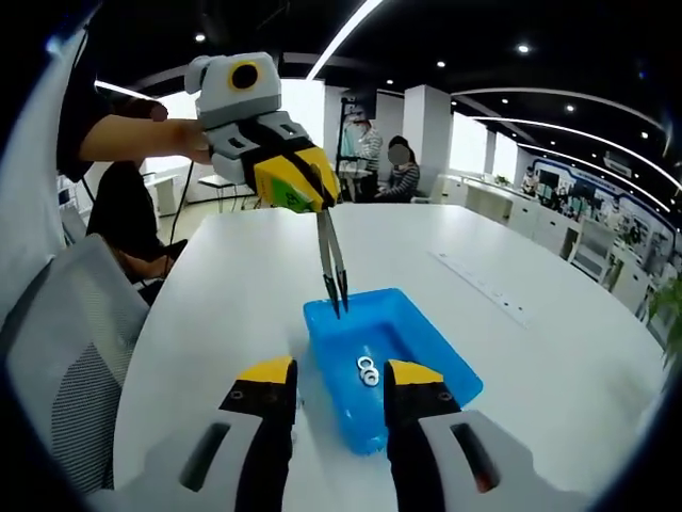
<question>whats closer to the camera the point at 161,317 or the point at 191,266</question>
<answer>the point at 161,317</answer>
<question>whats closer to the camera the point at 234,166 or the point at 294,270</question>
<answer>the point at 234,166</answer>
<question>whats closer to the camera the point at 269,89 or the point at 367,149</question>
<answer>the point at 269,89</answer>
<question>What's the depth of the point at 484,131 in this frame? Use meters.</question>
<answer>4.337 m</answer>
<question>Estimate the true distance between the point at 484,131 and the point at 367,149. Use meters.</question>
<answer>4.670 m</answer>
